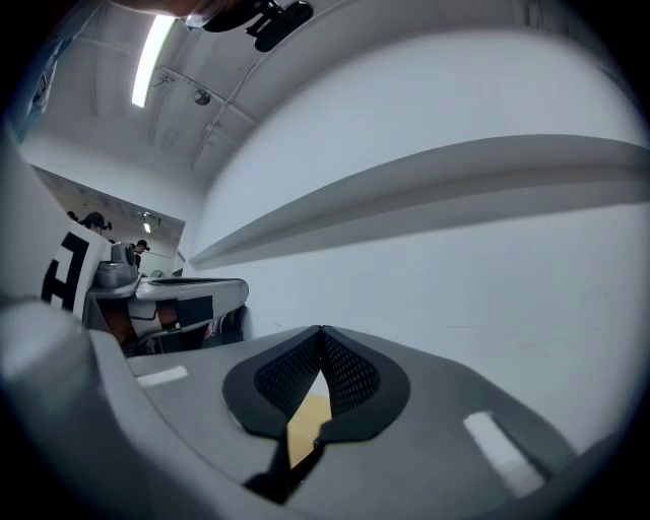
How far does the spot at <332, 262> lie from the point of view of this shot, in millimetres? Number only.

598

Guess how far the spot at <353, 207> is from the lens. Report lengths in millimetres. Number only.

591

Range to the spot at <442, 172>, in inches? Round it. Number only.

14

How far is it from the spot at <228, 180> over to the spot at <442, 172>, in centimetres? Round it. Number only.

180

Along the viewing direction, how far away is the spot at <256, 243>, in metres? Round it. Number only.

0.97

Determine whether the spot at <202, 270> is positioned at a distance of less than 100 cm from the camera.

no

